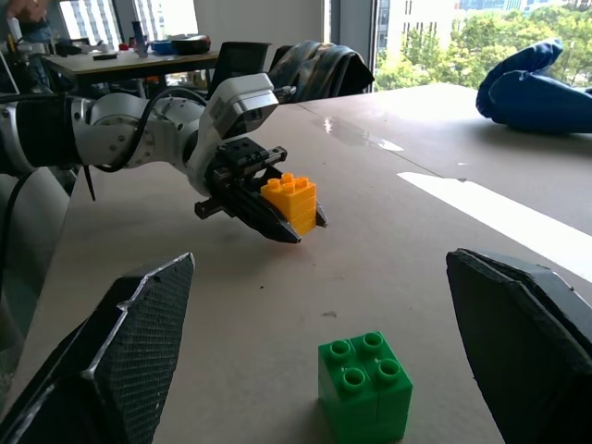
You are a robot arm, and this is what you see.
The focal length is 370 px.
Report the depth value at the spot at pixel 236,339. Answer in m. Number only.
0.222
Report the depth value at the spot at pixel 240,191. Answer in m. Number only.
0.297
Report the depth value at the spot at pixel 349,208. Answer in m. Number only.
0.357
